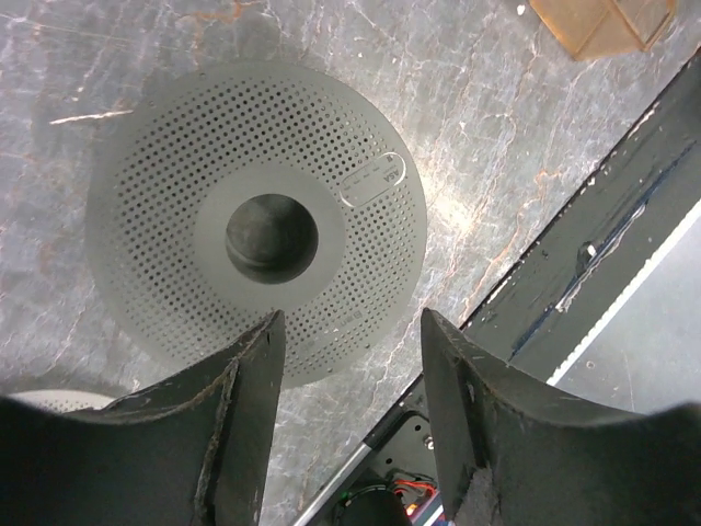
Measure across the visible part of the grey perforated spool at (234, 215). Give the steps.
Physical size ≈ 19.7 cm
Edge pixels: (90, 189), (424, 250)
Size in the image = √((424 − 90)² + (250 − 189)²) = 340 px
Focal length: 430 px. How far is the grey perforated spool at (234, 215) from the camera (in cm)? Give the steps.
Depth = focal length × physical size / size in the image = 430 × 19.7 / 340 = 24.9 cm
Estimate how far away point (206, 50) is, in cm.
28.1
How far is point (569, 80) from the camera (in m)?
0.358
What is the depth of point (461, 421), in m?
0.089
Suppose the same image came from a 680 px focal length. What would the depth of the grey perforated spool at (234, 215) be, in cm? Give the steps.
Depth = focal length × physical size / size in the image = 680 × 19.7 / 340 = 39.4 cm
